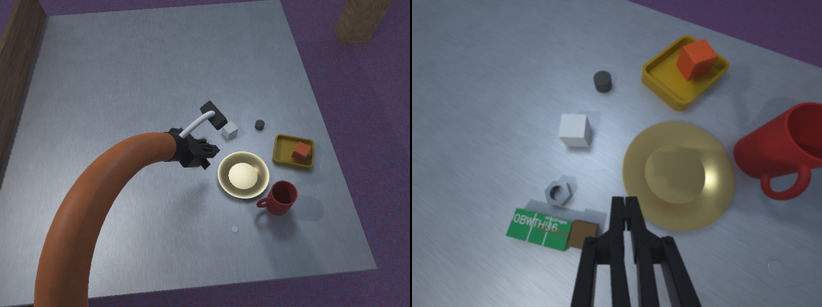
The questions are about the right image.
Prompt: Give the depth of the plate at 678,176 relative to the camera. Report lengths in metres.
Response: 0.256 metres

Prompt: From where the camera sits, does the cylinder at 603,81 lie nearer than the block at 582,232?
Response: no

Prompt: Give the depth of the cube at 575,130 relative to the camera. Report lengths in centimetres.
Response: 24.9 centimetres

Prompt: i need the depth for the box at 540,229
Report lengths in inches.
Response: 8.8 inches

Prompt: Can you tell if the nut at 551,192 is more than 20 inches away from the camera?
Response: no

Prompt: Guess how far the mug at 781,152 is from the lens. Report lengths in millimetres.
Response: 191 millimetres

